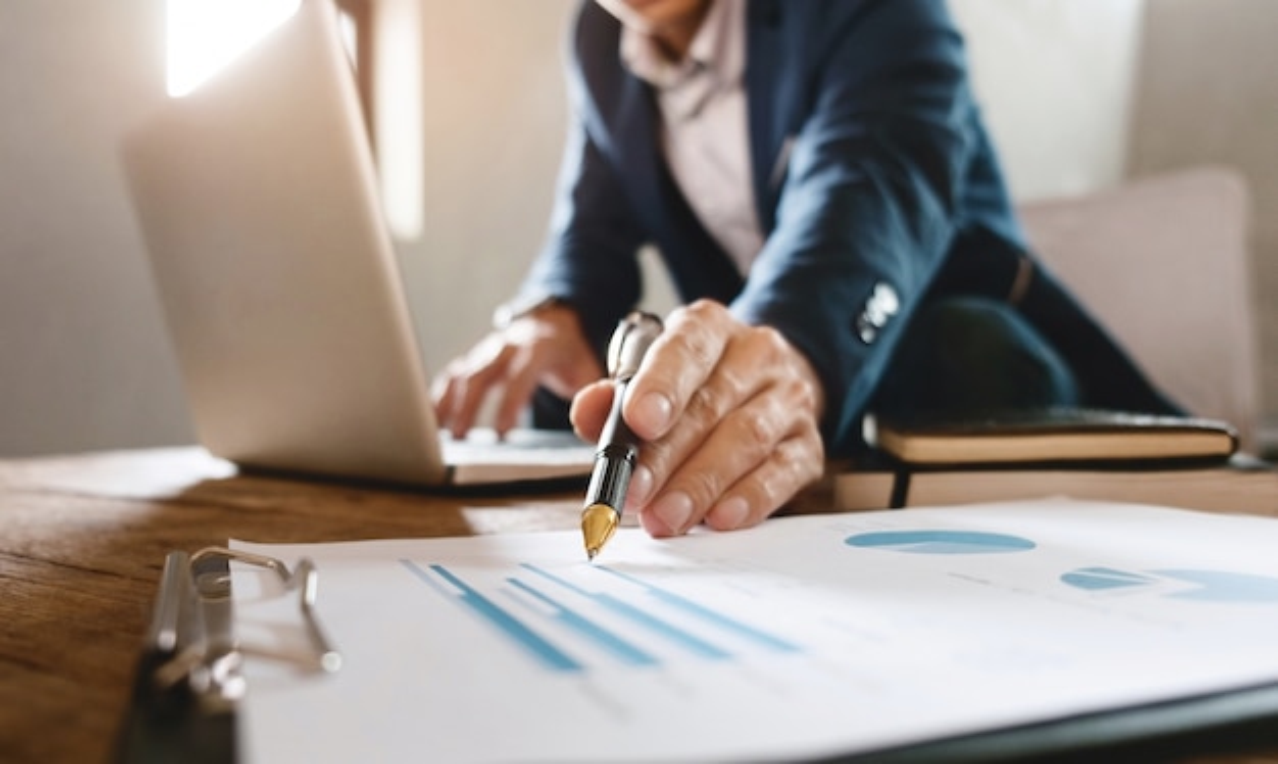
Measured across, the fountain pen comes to 15 millimetres.
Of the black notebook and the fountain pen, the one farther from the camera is the black notebook.
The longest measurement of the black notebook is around 193 millimetres.
